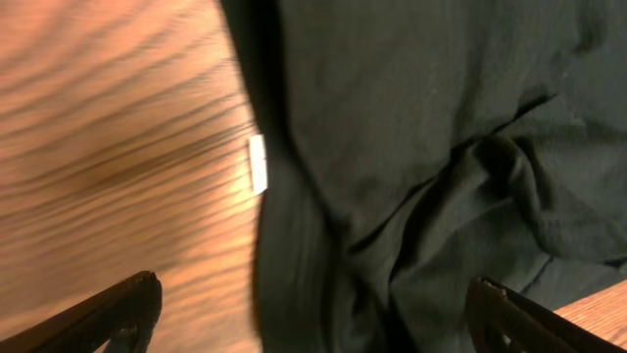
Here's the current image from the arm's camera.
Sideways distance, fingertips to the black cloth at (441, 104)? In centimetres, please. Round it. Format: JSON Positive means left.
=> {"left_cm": -7}
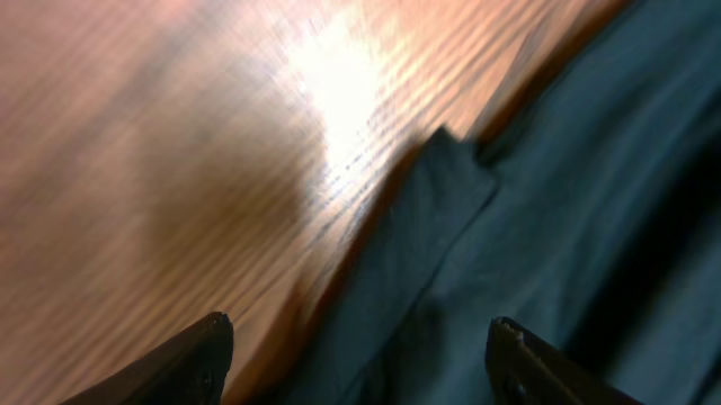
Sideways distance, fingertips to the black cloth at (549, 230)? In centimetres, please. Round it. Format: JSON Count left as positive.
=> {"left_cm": -8}
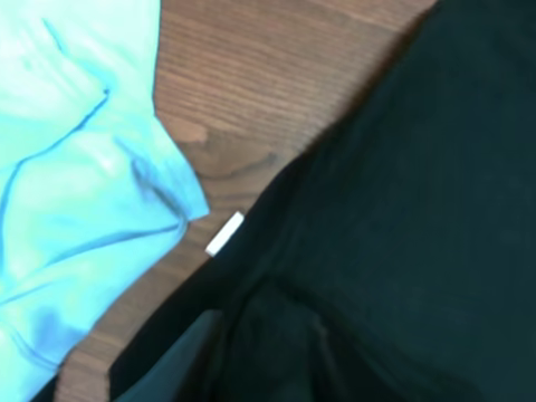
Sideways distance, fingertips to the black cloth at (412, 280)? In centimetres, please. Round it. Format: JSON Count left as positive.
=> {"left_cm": -8}
